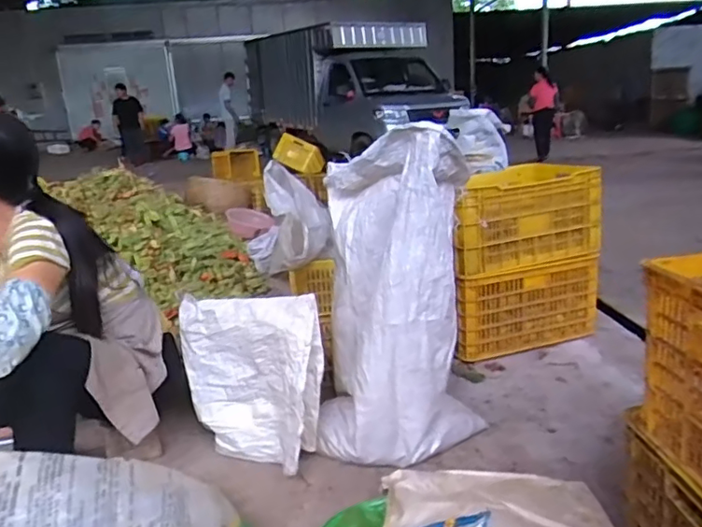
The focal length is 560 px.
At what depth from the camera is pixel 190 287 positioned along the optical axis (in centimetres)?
282.5

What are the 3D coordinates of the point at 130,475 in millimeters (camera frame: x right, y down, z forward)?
(-395, 378, 1002)

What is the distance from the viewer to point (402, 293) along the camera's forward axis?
1.34m

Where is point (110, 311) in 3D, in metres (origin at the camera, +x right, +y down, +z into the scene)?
(-0.574, 0.115, 1.336)

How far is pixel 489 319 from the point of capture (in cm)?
202.9

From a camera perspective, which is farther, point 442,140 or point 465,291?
point 465,291

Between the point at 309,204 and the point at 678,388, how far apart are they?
1.59 meters

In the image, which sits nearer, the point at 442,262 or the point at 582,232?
the point at 442,262

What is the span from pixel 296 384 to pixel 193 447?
1.439ft

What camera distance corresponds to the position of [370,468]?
147.6cm

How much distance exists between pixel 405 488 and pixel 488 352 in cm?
90.3

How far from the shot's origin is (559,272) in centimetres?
208.9

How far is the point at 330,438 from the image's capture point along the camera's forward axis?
1.50 metres

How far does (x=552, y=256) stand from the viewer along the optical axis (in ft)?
6.78

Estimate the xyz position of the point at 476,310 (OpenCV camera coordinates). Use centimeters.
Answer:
(44.9, 16.9, 200.3)

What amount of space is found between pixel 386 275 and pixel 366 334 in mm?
155

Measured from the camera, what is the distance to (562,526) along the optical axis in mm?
1144

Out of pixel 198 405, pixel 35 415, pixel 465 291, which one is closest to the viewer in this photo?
pixel 35 415

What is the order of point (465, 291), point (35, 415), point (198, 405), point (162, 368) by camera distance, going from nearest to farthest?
point (35, 415)
point (162, 368)
point (198, 405)
point (465, 291)

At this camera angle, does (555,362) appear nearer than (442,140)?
No

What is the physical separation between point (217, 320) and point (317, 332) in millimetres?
280

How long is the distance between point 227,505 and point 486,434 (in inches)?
32.36

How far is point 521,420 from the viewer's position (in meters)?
1.63
